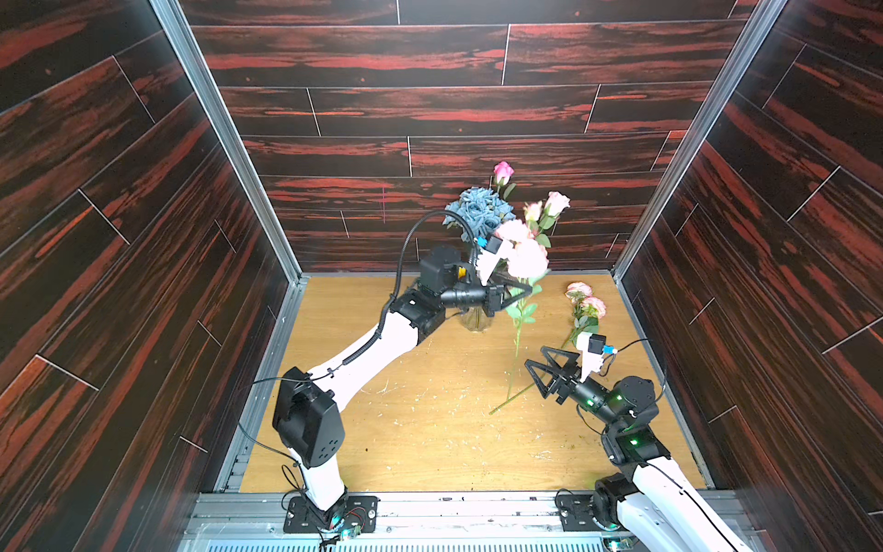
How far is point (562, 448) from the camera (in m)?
0.849
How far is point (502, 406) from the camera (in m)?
0.915
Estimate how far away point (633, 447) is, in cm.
58.2
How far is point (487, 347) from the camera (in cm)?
104.1
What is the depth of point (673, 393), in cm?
98.6
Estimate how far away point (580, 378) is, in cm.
64.4
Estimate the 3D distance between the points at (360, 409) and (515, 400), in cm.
42.3
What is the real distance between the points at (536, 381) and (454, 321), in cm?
46.0
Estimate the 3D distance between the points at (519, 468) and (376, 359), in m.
0.525
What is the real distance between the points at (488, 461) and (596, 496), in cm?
24.8
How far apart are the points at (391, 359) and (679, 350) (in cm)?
84.9
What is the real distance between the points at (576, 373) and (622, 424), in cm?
11.3
